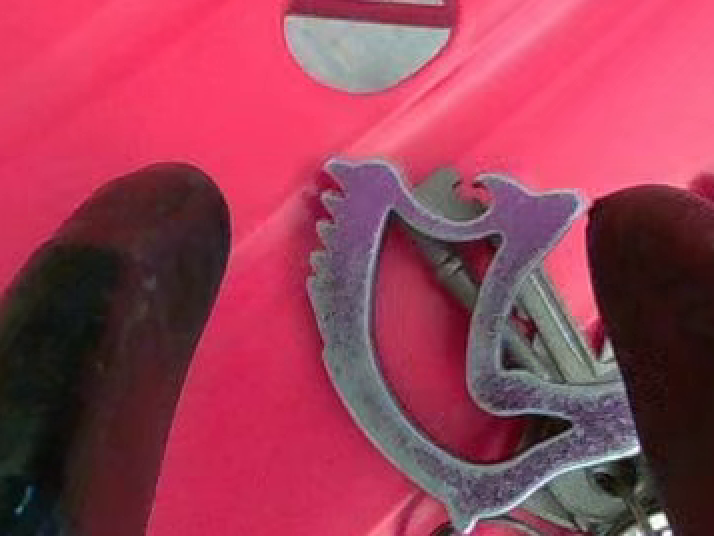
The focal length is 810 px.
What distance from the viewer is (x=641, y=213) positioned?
0.290 feet

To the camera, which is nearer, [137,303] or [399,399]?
[137,303]

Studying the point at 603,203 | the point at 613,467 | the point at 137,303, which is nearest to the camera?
the point at 137,303

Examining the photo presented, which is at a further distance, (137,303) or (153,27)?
(153,27)

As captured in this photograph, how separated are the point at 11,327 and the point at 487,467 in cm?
7.6

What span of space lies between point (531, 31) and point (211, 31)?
2.16 inches

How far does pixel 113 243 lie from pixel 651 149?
0.097 meters

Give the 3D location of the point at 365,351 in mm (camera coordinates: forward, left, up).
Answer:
(122, -1, -12)

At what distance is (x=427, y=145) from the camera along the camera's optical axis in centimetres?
13.0

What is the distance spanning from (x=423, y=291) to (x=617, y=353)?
0.132 feet

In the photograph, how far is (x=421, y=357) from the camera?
12.6cm

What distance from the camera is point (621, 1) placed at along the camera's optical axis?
13.9 centimetres

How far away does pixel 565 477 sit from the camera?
12.1 cm

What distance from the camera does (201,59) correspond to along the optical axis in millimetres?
130

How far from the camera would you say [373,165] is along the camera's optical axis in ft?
0.409

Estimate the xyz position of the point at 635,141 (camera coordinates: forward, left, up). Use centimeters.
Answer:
(13.6, -4.7, 2.2)

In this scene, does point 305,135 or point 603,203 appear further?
point 305,135

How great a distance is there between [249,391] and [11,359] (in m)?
0.066

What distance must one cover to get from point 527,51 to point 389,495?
0.248 feet

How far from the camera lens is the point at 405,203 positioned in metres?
0.124

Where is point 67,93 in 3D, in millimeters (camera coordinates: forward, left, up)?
(126, 47, 28)

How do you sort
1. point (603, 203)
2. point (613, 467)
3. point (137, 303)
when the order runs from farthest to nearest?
point (613, 467), point (603, 203), point (137, 303)

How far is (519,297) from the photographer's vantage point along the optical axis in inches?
4.79
